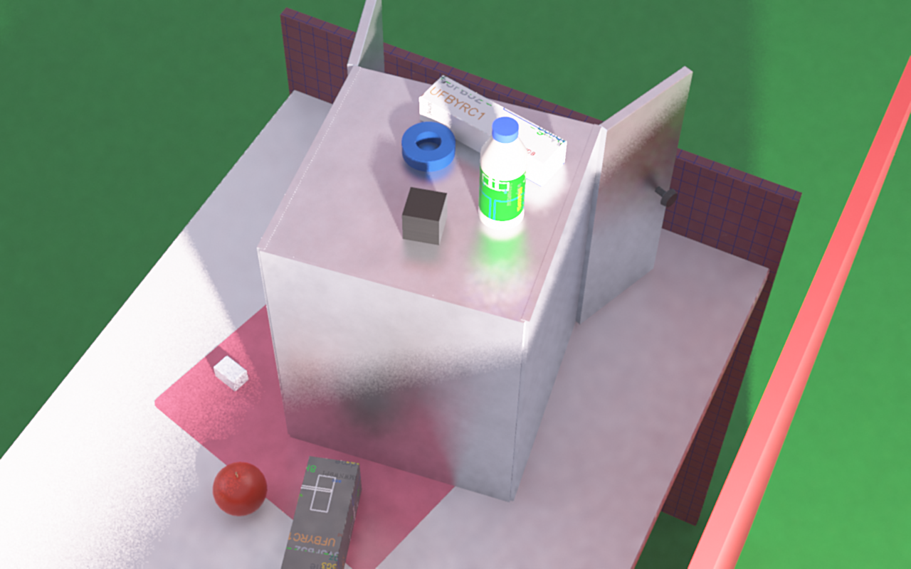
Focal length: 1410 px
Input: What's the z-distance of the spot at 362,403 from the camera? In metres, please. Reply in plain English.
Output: 1.85 metres from the camera.
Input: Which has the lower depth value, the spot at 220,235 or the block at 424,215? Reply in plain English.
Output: That would be the block at 424,215.
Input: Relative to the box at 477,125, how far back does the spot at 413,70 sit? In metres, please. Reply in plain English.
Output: My estimate is 0.50 metres.
